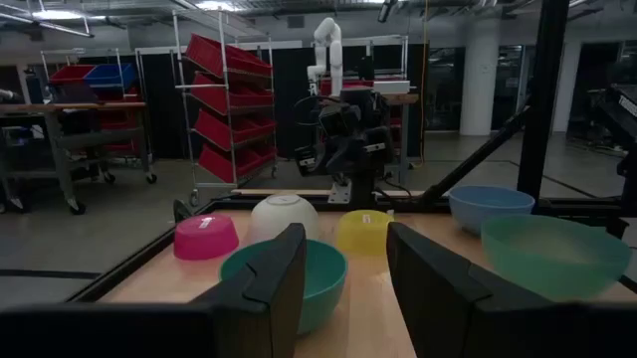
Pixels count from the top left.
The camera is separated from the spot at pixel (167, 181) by 384 centimeters.
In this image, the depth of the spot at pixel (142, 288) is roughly 46 centimeters.
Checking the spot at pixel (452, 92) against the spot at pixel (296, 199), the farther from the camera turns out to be the spot at pixel (452, 92).
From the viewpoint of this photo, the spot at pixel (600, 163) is 400 centimeters away.
